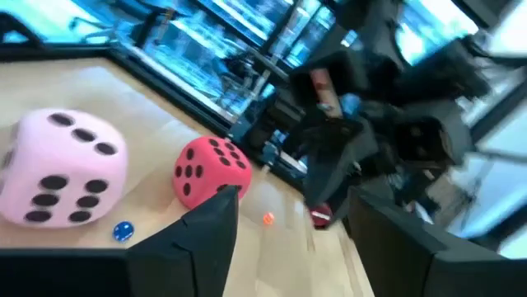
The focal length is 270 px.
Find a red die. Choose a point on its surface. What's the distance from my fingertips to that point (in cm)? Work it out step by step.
Where the fingertips would meet: at (290, 198), depth ~ 11.0 cm
Red die: at (212, 165), depth ~ 33.2 cm
Forward = object depth - fingertip depth = 33.2 - 11.0 = 22.2 cm
Right of the fingertips ~ -7.6 cm
Down from the fingertips ~ -0.2 cm
Total distance = sqrt(forward**2 + right**2 + down**2) = sqrt(22.2**2 + (-7.6)**2 + (-0.2)**2) = 23.5 cm
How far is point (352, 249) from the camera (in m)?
0.570
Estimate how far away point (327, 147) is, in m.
0.211
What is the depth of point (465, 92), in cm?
21.2
